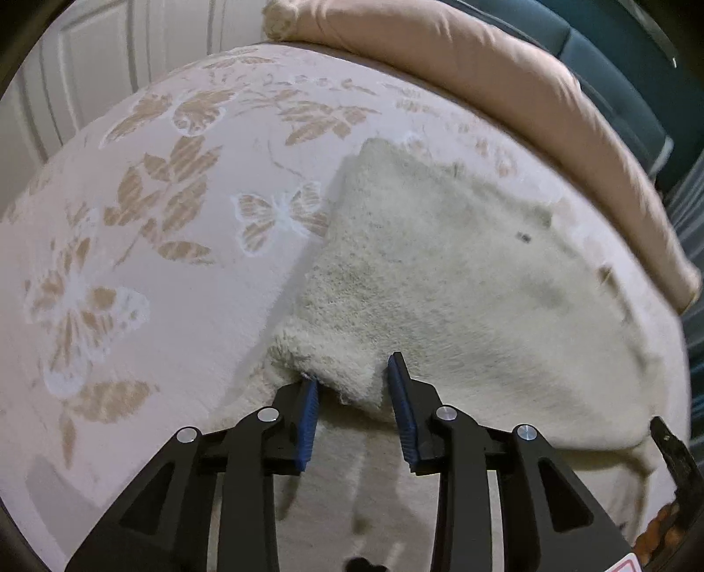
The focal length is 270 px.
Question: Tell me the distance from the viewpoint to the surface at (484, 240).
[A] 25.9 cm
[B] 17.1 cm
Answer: B

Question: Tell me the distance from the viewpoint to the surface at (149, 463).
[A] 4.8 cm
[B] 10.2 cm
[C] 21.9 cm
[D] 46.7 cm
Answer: A

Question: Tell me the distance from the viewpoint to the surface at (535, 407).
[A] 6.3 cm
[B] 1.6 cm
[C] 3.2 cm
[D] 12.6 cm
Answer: D

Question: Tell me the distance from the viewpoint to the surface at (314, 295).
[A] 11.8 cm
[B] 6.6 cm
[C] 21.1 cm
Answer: A

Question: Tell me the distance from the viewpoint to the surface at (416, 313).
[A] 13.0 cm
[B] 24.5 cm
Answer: A

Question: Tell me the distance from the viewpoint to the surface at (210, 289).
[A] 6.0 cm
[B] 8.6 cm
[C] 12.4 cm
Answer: C

